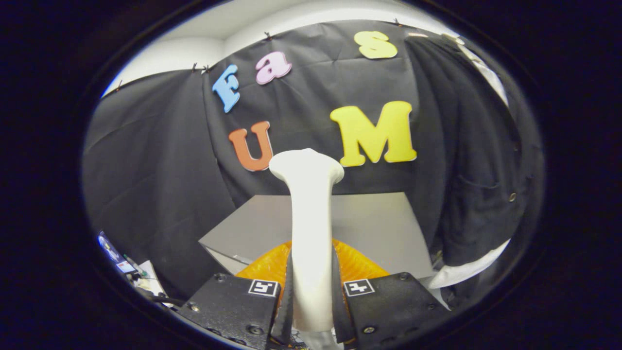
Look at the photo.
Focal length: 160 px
How much more remote from the camera is the surface at column 274, row 201 than the surface at column 322, row 275? Answer in cm. A rough figure will do.
Answer: About 41 cm.
Work out how far the surface at column 394, row 130 is from the camera's viewpoint. Answer in cm. A rough figure will do.
Answer: About 59 cm.
Range to the surface at column 274, row 132? Answer in cm. A rough figure will do.
Answer: About 72 cm.
Does the surface at column 362, row 109 fall at a range of less than 40 cm from the camera?
Answer: No.
